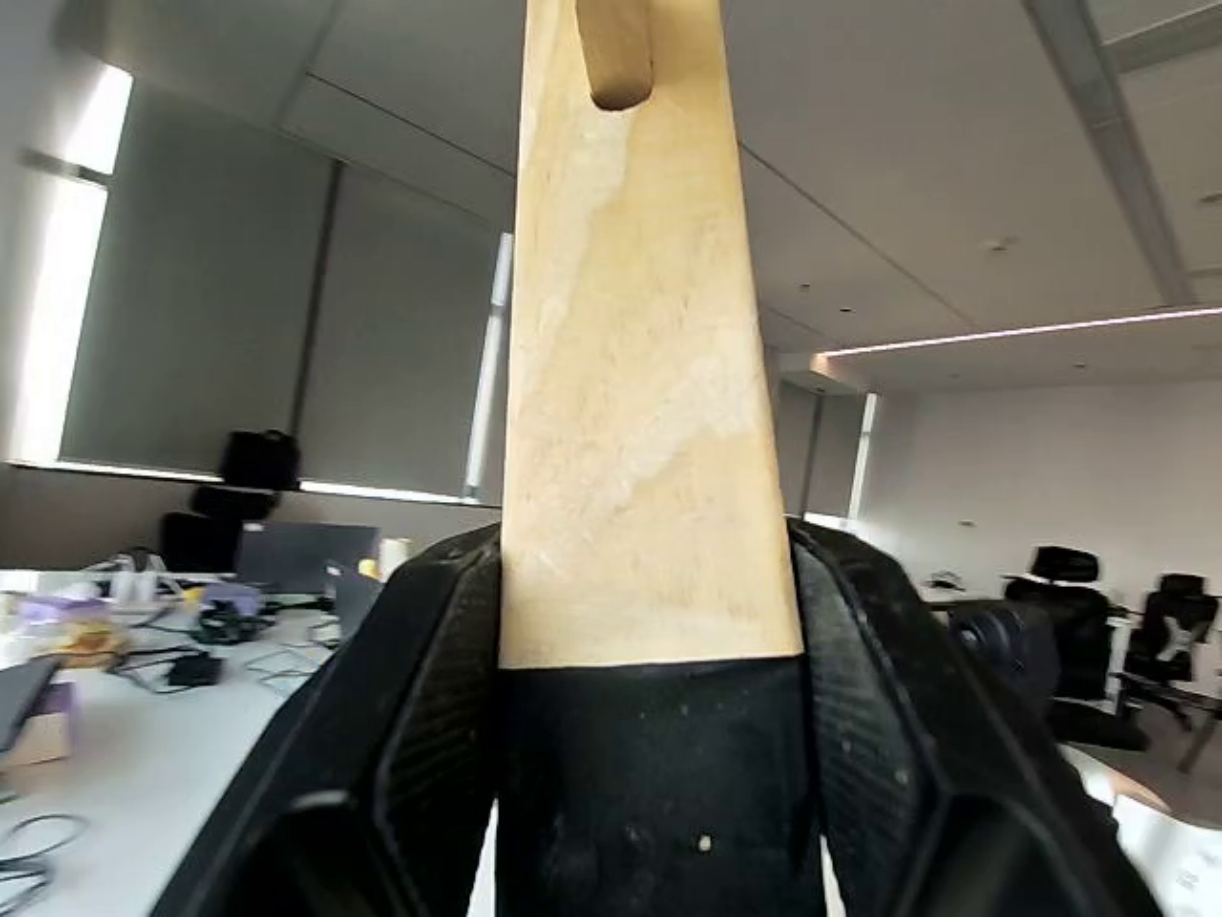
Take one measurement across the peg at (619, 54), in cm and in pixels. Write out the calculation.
True size ~ 1.1 cm
Edges: (582, 57), (651, 52)
Size in pixels = sqrt((651 - 582)**2 + (57 - 52)**2) = 69 px
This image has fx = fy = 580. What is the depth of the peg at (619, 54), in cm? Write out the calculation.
Distance = focal length * true size / size in pixels = 580 * 1.1 / 69 = 9.2 cm
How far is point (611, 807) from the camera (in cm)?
7.2
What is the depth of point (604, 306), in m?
0.090
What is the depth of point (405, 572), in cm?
7.5
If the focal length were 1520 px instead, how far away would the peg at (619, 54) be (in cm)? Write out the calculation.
Distance = focal length * true size / size in pixels = 1520 * 1.1 / 69 = 24.2 cm
